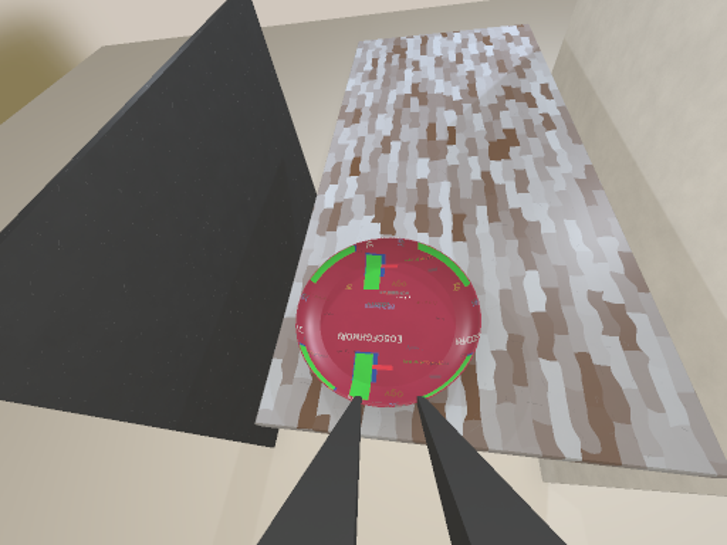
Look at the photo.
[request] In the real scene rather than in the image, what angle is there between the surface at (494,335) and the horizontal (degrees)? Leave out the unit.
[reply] 0
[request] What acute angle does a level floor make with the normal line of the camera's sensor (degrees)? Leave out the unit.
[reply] 56
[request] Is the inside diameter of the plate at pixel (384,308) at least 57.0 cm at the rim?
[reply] no
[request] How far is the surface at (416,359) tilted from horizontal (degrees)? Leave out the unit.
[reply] 0
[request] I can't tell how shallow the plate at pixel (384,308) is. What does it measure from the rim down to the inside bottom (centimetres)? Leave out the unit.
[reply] 2.8
